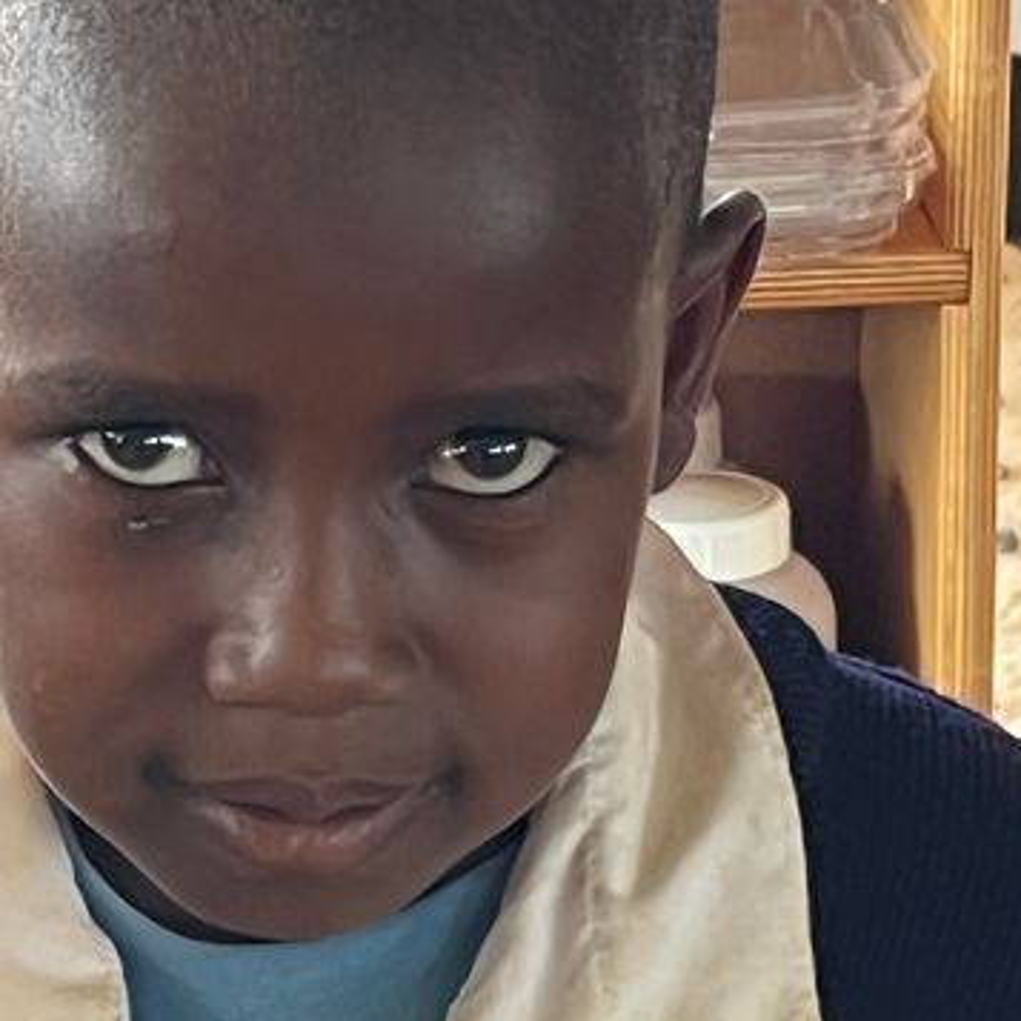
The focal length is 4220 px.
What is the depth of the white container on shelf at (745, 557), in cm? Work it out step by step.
Opposite edges: (675, 481), (838, 644)
Real size ≈ 8.7 cm
Size in pixels = √((838 - 675)² + (644 - 481)²) = 231 px
Distance from the camera = focal length × real size / size in pixels = 4220 × 8.7 / 231 = 158.9 cm
